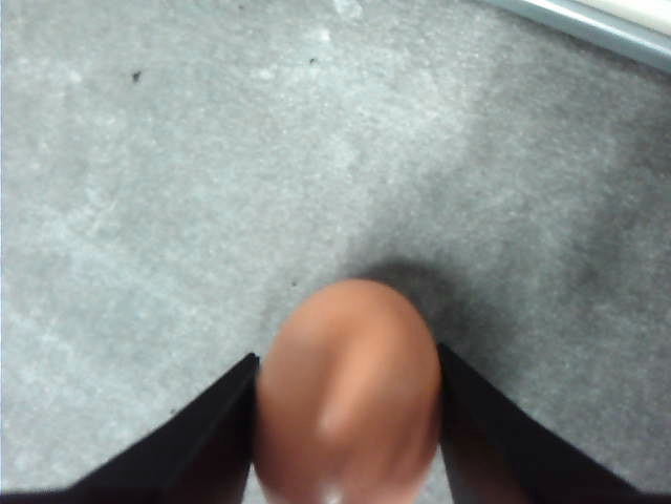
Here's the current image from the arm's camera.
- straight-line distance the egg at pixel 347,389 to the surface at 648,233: 0.089 meters
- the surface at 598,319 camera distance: 0.121 meters
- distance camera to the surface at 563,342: 0.122 meters
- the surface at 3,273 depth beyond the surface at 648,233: 0.031 meters
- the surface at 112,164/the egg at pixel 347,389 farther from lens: the surface at 112,164
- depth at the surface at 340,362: 0.092 meters
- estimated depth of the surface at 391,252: 0.131 meters
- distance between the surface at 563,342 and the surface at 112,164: 0.140 meters
